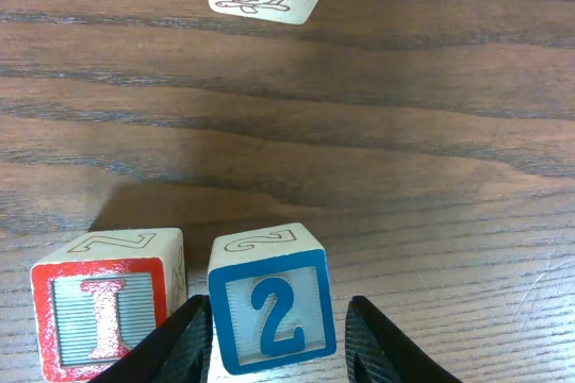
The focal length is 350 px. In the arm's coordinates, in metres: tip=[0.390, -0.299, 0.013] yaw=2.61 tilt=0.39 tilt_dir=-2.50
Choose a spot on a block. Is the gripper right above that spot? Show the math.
Block: at (267, 269)
Spot straight below the gripper: (272, 313)
Error right in the image ≈ -0.003 m
Error up in the image ≈ 0.018 m
Image right, in the arm's axes = (cos(yaw), sin(yaw)) = (cos(2.61), sin(2.61)) = (-0.862, 0.507)
Image up, in the arm's axes = (-sin(yaw), cos(yaw)) = (-0.507, -0.862)
Move = error right * image right + error up * image up = -0.003 * (-0.862, 0.507) + 0.018 * (-0.507, -0.862) = (-0.007, -0.017) m
New position = tip + move = (0.390, -0.299) + (-0.007, -0.017) = (0.383, -0.316) m
Length of the move = sqrt((-0.007)^2 + (-0.017)^2) = 0.018 m
Lined up (within 0.02 m)? 0.018 < 0.02, so yes
